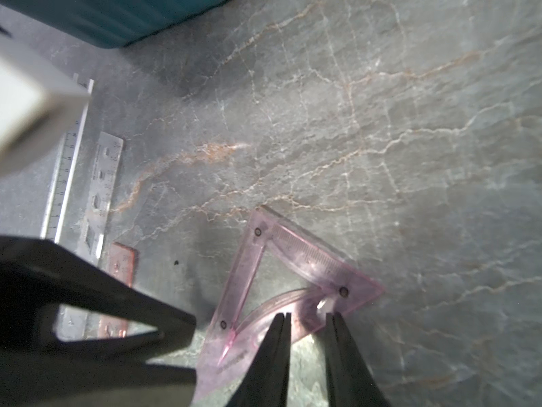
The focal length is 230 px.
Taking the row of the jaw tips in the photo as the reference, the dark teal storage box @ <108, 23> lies above it.
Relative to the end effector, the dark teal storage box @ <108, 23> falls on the left.
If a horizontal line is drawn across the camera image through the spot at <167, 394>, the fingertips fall above it.
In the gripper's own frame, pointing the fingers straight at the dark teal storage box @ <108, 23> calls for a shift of 12 centimetres to the left and 12 centimetres up.
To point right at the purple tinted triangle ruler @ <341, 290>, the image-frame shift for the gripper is up.
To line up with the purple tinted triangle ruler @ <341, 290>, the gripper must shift right.
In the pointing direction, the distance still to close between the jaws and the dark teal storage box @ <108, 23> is 11 centimetres.
